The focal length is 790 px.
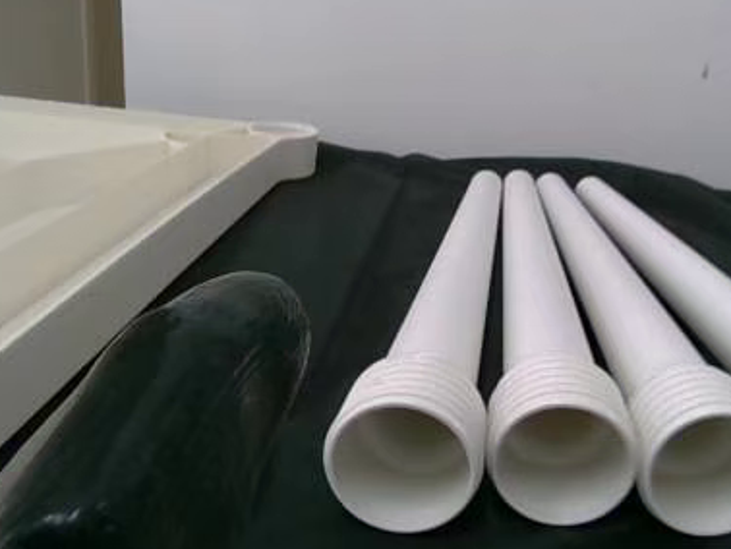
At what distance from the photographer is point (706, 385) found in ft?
0.837

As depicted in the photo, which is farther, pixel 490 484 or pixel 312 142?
pixel 312 142

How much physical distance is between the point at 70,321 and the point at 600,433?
0.208 metres

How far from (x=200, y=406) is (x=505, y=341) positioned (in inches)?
10.02

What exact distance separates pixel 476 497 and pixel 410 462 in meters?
0.026

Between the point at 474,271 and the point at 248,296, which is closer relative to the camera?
the point at 248,296

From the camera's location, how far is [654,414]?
0.257 meters

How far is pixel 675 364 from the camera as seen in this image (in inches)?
10.80

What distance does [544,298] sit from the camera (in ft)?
1.101

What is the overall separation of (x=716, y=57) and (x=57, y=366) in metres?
0.598

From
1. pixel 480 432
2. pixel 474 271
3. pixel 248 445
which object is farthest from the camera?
pixel 474 271

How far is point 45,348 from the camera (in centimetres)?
31.1

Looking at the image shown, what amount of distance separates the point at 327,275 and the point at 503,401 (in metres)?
0.210

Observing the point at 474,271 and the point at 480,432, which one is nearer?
the point at 480,432

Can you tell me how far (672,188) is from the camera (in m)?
0.619

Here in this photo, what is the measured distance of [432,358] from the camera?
28.7cm

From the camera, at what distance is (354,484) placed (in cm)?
27.0

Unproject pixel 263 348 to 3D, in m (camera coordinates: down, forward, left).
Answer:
(0.008, 0.084, 0.010)

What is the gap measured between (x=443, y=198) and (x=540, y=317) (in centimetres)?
31.9

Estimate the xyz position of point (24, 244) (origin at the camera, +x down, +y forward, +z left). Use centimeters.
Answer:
(-1.4, 35.3, 14.4)

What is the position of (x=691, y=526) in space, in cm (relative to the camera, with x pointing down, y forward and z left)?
(8.5, 25.6, -10.9)

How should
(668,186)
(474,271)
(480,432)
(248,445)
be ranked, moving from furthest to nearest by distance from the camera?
1. (668,186)
2. (474,271)
3. (480,432)
4. (248,445)

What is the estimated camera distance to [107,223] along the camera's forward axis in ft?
1.431
